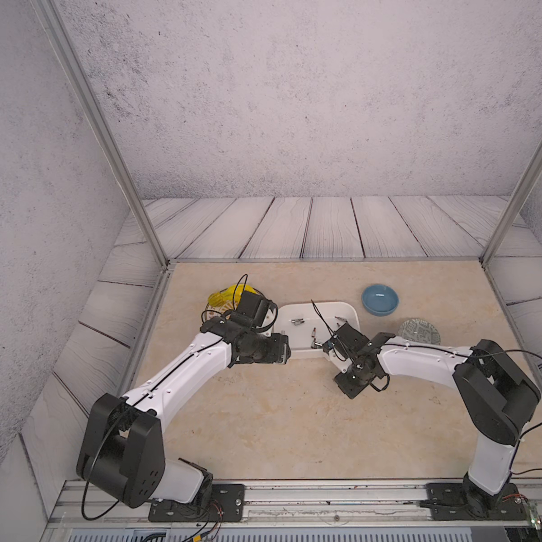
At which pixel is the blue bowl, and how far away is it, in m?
(381, 301), 1.092 m
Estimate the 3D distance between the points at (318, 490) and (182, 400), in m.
0.460
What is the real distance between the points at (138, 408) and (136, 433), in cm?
3.7
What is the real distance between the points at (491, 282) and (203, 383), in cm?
109.2
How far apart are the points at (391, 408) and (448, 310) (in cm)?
39.2
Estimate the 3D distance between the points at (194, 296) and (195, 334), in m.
0.580
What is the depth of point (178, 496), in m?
0.587
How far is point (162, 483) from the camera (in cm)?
47.3
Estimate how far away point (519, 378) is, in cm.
51.0
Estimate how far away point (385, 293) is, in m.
1.086
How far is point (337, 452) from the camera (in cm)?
81.7
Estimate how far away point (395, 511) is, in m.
0.735
